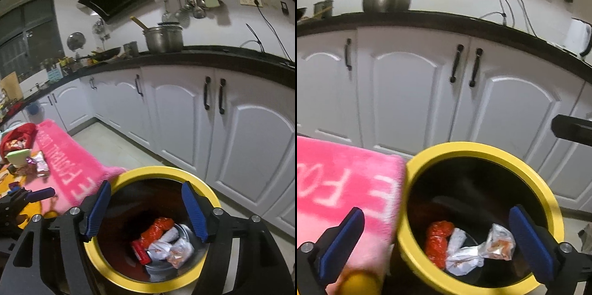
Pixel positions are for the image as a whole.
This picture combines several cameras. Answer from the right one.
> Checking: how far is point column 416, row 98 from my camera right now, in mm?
That's 623 mm.
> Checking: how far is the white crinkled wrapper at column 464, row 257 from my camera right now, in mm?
That's 354 mm.
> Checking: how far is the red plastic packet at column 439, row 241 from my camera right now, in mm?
That's 397 mm.
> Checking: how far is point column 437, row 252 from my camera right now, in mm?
That's 368 mm.
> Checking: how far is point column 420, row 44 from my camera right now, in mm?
That's 505 mm.
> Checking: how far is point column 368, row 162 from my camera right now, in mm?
That's 206 mm.
